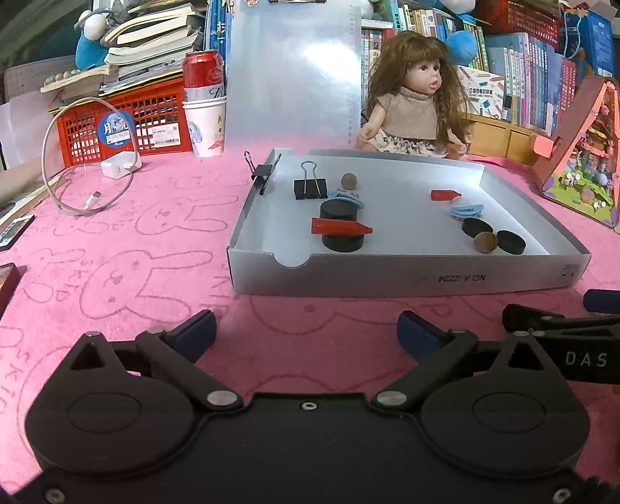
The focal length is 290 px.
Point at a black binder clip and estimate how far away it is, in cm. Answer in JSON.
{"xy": [309, 188], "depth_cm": 29.5}
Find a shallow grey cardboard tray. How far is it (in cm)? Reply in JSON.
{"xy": [407, 277], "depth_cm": 16.9}
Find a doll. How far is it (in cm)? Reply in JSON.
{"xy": [413, 101], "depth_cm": 40.3}
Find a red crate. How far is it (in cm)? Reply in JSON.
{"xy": [120, 116], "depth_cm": 45.0}
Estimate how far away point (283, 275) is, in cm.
16.9
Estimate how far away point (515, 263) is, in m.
0.16
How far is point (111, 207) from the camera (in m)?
0.29
